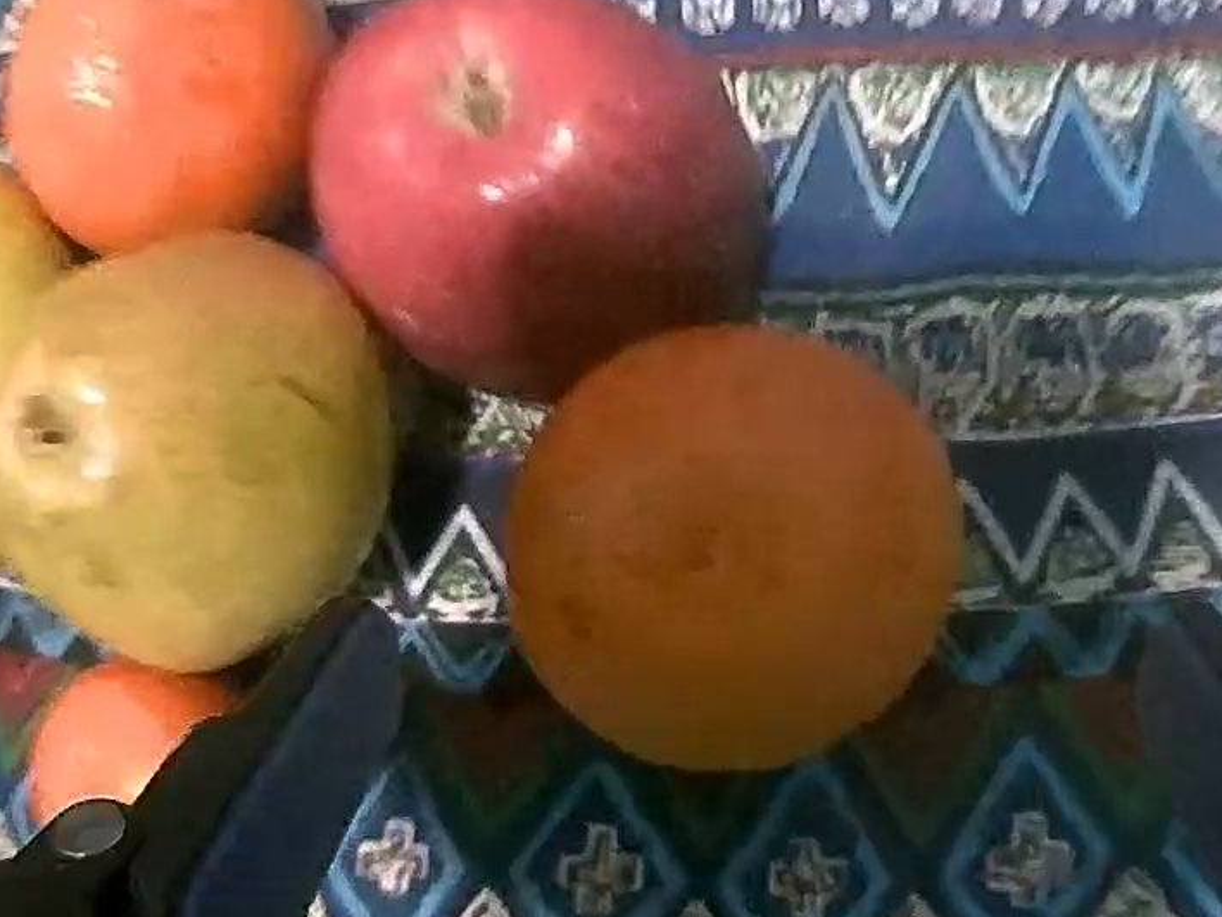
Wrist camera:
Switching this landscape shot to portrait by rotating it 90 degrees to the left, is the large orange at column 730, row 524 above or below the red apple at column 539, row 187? Above.
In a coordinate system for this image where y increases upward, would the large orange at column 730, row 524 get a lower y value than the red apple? Yes.
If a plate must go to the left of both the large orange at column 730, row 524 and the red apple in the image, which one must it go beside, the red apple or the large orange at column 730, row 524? The red apple.
